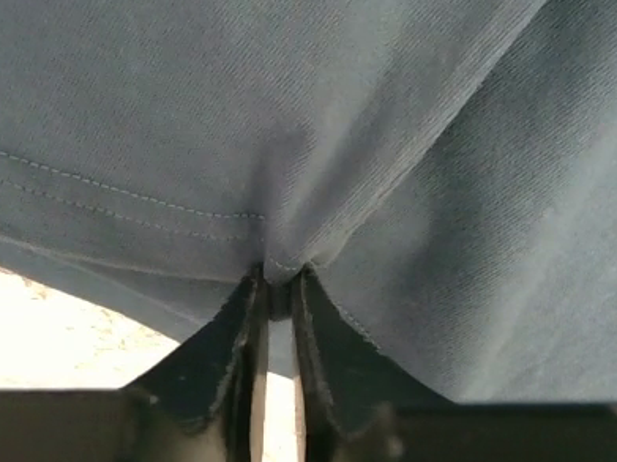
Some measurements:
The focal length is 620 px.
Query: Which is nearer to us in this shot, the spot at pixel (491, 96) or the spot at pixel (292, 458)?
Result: The spot at pixel (491, 96) is the nearer one.
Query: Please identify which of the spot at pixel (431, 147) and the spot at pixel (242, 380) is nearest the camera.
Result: The spot at pixel (242, 380) is the nearer one.
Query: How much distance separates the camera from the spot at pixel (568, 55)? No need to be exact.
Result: I'd say 131 millimeters.
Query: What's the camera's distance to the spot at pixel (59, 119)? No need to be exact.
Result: About 128 millimeters.
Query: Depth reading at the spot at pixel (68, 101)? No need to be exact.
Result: It's about 125 millimeters away.
